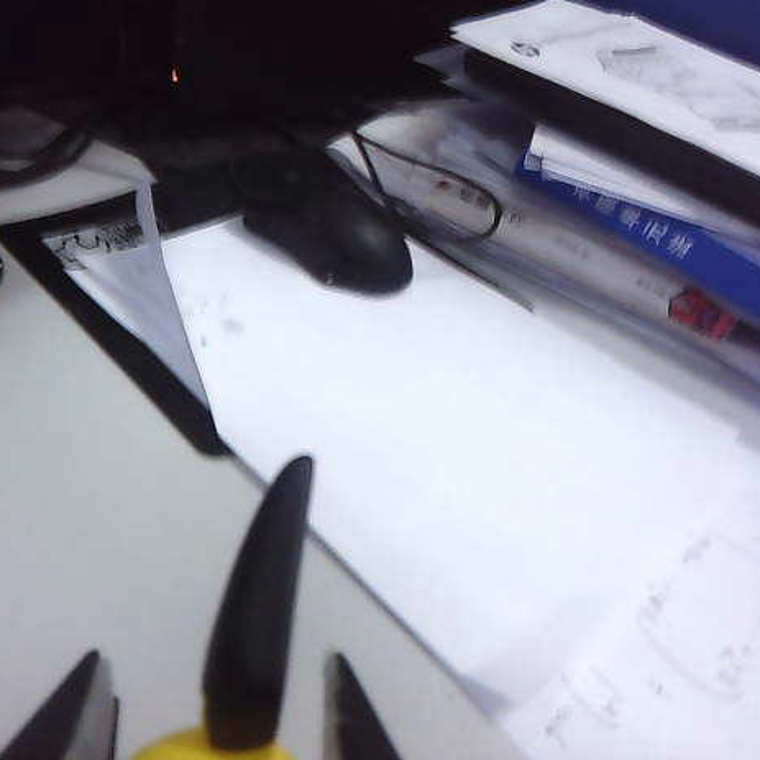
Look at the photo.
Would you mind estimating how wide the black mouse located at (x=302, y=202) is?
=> Approximately 5.9 cm
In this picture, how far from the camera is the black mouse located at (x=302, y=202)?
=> Approximately 44.2 cm
